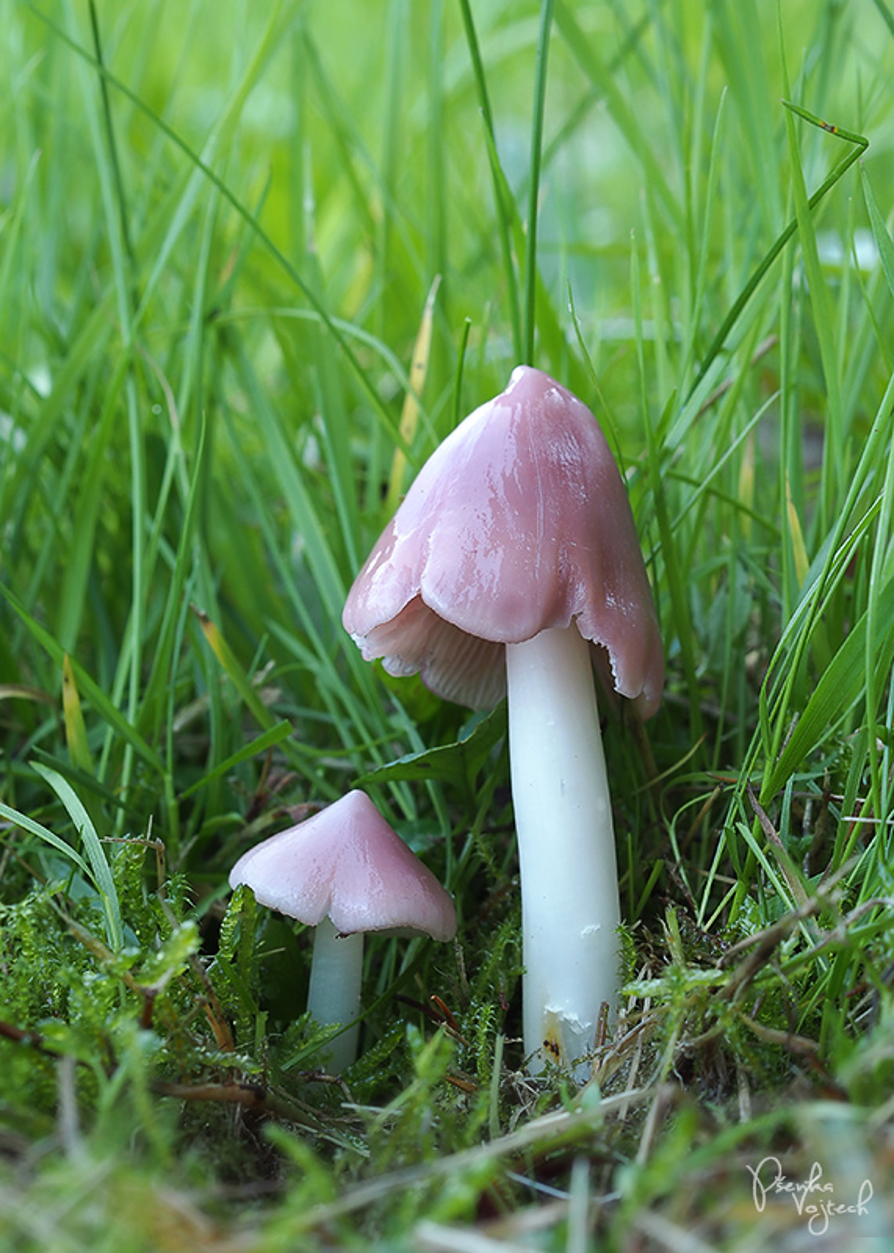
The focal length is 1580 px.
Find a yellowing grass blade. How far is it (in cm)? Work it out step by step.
Pixel: (414, 397)
Opposite edges: (389, 512), (439, 274)
Size in pixels = √((439 − 389)² + (512 − 274)²) = 243 px
Physical size ≈ 4.0 cm
Distance = focal length × physical size ÷ size in pixels = 1580 × 4.0 ÷ 243 = 26.0 cm
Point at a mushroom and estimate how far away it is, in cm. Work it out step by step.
Pixel: (531, 636)
Opposite edges: (512, 373), (581, 1075)
Size in pixels = √((581 − 512)² + (1075 − 373)²) = 705 px
Physical size ≈ 8.7 cm
Distance = focal length × physical size ÷ size in pixels = 1580 × 8.7 ÷ 705 = 19.5 cm
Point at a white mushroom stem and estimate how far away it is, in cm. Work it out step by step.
Pixel: (562, 846)
Opposite edges: (550, 630), (578, 1081)
Size in pixels = √((578 − 550)² + (1081 − 630)²) = 452 px
Physical size ≈ 5.7 cm
Distance = focal length × physical size ÷ size in pixels = 1580 × 5.7 ÷ 452 = 19.9 cm
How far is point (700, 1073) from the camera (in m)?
0.175
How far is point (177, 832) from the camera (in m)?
0.220
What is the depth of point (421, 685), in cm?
22.8
